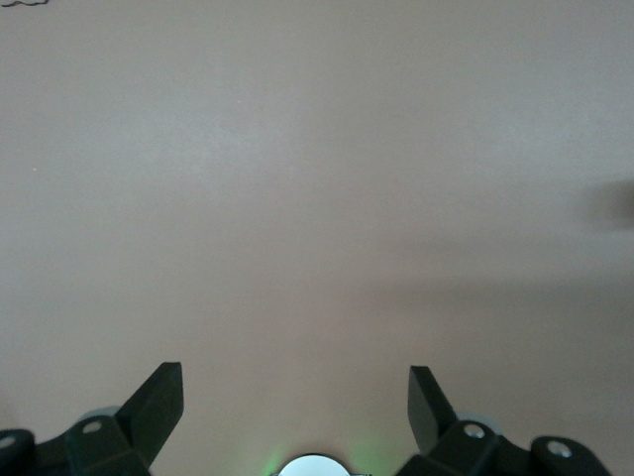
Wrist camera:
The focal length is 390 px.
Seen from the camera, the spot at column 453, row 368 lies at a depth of 68.5 cm.
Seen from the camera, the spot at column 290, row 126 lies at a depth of 62.8 cm.
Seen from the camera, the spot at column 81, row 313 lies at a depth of 68.5 cm.
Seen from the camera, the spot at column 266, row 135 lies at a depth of 63.1 cm.
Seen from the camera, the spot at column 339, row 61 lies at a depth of 61.1 cm.
